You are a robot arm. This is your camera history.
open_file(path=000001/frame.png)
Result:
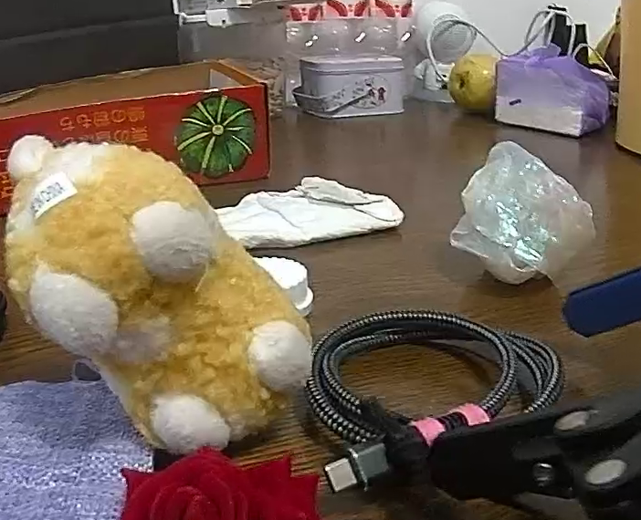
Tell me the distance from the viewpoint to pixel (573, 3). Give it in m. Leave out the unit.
0.951
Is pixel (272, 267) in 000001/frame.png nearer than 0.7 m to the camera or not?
Yes.
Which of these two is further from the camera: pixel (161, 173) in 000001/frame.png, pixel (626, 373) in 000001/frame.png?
pixel (626, 373) in 000001/frame.png
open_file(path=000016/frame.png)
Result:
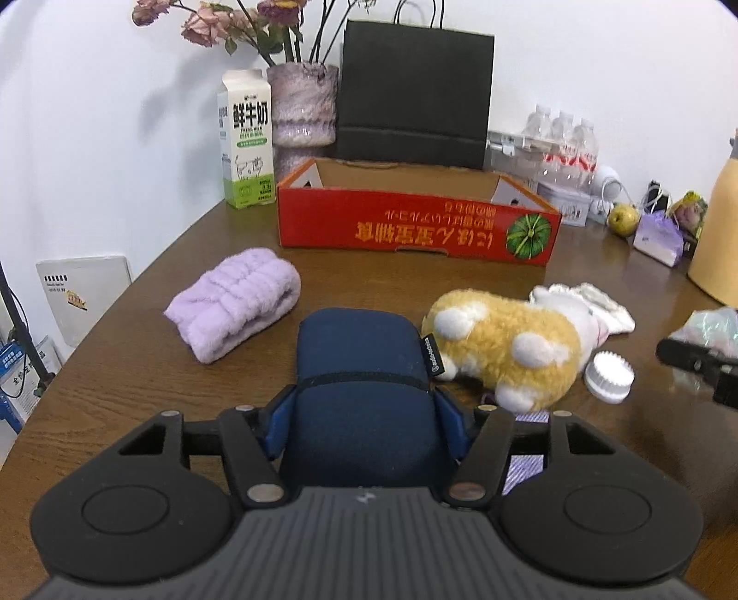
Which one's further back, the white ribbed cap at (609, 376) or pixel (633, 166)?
pixel (633, 166)
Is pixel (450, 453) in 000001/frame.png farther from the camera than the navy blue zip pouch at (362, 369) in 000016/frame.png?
Yes.
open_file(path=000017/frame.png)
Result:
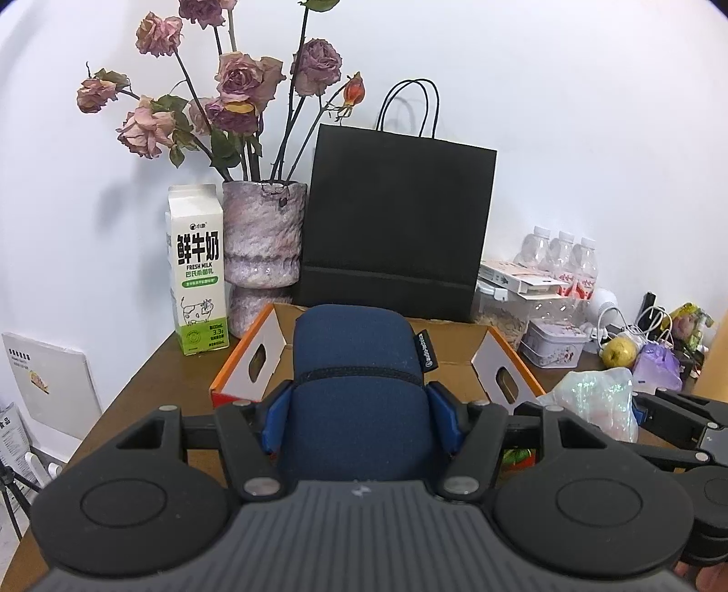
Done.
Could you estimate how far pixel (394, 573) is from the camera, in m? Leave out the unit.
0.038
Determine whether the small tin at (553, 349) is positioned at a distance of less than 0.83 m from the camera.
Yes.
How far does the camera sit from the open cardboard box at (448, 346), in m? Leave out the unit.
0.494
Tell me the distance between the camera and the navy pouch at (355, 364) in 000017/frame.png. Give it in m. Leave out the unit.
0.140
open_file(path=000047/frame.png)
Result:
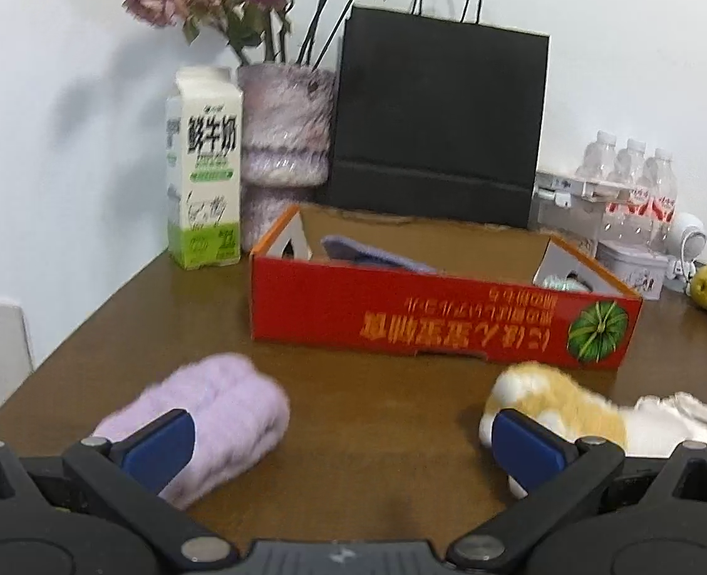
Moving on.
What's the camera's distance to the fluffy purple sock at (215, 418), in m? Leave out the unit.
0.201
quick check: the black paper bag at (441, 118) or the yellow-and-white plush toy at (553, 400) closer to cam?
yellow-and-white plush toy
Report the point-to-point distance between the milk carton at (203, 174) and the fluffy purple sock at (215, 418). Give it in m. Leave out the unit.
0.358
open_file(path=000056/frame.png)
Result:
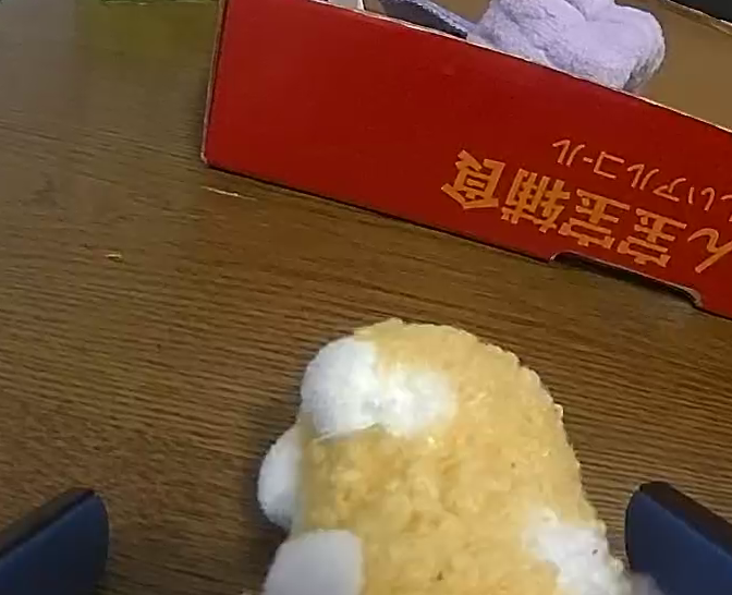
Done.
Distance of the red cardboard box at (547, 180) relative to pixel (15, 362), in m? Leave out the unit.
0.176
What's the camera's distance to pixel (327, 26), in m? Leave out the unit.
0.247
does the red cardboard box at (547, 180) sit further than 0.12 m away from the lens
Yes.
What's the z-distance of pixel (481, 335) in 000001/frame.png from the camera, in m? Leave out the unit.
0.248
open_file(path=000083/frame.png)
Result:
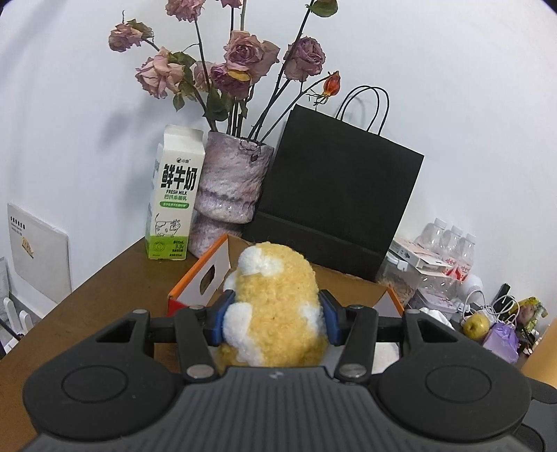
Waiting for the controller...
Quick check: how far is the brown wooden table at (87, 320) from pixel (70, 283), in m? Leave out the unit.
0.625
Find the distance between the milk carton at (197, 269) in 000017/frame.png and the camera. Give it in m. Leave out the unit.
0.409
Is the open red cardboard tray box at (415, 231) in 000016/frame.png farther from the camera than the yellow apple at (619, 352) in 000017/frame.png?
No.
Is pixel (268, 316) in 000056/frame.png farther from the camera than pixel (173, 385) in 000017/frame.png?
No.
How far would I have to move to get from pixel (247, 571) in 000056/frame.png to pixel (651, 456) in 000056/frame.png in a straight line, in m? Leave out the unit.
0.120
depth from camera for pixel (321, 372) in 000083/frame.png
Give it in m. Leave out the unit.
0.060
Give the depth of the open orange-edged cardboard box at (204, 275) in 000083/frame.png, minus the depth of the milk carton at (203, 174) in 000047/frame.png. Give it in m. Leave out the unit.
-0.142
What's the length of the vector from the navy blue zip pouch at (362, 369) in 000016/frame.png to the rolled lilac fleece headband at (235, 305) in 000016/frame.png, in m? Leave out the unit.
0.112
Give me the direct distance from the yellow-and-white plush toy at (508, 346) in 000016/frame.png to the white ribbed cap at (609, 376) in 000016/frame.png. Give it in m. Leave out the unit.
0.100
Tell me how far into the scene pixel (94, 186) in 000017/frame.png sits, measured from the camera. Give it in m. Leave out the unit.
0.492
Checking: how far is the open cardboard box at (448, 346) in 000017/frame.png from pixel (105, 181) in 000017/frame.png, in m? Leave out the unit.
0.699
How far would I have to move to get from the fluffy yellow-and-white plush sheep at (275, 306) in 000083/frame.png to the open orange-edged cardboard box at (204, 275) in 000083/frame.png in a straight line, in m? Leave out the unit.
0.256
